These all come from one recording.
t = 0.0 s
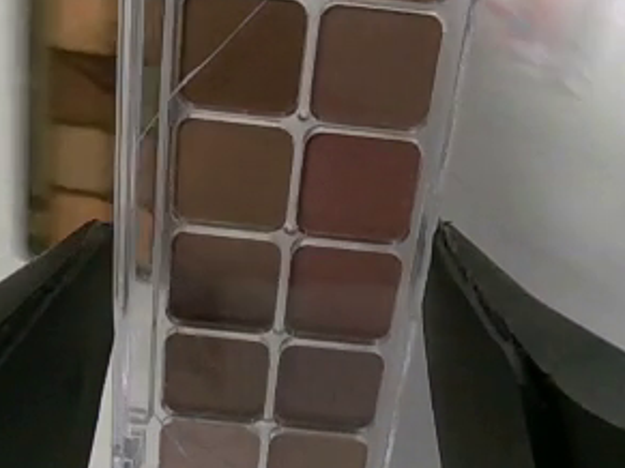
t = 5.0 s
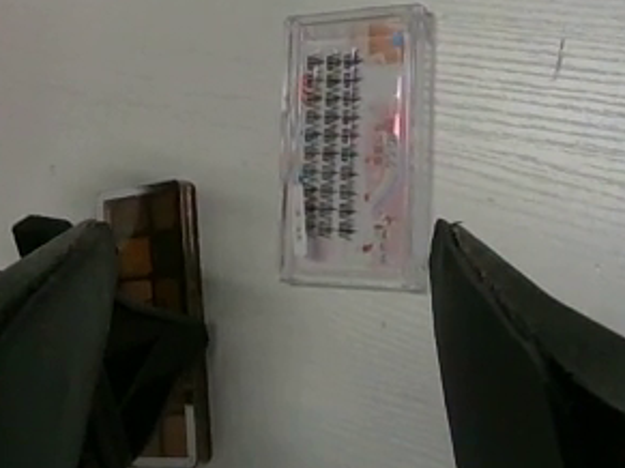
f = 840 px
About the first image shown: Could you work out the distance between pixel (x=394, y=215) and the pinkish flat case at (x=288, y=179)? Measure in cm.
1.8 cm
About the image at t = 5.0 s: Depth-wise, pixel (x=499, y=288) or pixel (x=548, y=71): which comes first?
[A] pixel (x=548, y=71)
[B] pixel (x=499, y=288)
[B]
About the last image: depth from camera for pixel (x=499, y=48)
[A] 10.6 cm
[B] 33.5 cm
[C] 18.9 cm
[B]
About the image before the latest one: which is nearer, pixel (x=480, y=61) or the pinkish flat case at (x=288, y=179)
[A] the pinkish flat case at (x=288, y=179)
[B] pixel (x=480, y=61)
[A]
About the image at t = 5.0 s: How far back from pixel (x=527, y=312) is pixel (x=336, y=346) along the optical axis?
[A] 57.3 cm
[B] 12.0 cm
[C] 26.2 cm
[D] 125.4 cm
[C]
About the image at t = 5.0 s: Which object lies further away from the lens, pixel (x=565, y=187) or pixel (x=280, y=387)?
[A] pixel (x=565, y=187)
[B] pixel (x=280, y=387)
[B]
